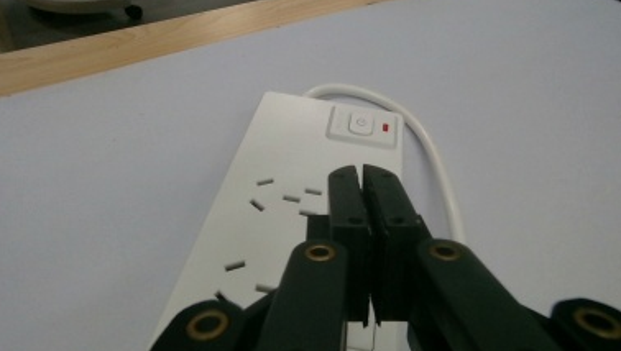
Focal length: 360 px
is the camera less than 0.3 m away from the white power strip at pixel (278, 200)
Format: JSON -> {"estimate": true}
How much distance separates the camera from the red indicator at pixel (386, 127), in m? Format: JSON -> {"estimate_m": 0.199}
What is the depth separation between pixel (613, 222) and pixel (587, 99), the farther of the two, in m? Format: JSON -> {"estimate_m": 0.077}
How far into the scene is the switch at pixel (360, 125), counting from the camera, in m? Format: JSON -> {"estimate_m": 0.197}
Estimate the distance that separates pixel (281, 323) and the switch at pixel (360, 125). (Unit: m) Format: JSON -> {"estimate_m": 0.156}
